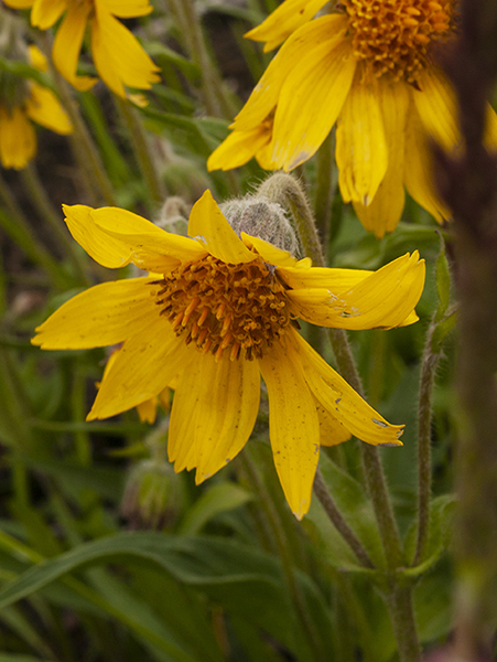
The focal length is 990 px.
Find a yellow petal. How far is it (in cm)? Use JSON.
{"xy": [291, 425], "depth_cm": 15.9}
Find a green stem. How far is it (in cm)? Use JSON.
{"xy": [424, 444], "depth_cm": 16.9}
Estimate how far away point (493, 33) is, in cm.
8.5
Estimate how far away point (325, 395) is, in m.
0.155
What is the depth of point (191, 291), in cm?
16.2
